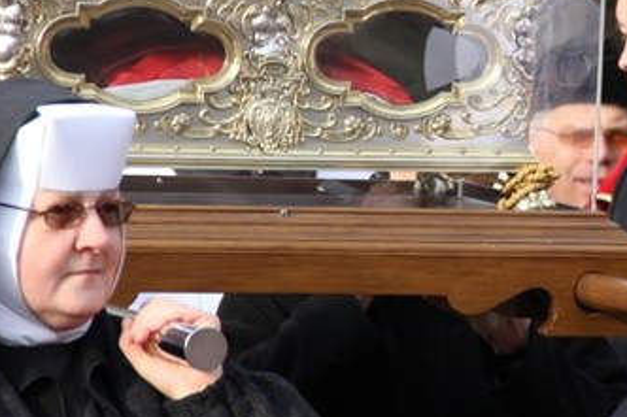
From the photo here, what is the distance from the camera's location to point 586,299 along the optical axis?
335 inches

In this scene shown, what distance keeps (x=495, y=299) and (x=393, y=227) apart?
0.24 metres

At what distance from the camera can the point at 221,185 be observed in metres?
9.08

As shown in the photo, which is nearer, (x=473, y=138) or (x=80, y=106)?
(x=80, y=106)

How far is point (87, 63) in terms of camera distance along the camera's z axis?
901 centimetres

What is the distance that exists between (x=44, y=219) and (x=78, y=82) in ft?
6.76

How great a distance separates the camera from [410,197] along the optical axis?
917 cm

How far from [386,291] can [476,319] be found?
63 centimetres

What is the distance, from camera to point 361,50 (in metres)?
9.30

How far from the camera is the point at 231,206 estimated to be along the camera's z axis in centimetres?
865

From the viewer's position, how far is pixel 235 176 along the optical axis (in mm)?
9177

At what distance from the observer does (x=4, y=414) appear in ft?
22.4

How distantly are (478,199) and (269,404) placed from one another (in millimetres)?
2308

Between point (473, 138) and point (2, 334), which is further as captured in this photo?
point (473, 138)

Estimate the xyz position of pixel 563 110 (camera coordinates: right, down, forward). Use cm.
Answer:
(50, -20, 989)

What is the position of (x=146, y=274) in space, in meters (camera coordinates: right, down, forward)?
(-0.28, 0.11, 8.32)

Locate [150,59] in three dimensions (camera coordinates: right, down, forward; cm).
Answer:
(-30, -28, 909)

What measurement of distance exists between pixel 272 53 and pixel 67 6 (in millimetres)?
450

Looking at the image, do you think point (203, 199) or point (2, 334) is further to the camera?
point (203, 199)

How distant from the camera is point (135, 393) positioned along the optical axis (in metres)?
7.08

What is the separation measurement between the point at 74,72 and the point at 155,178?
0.25 meters
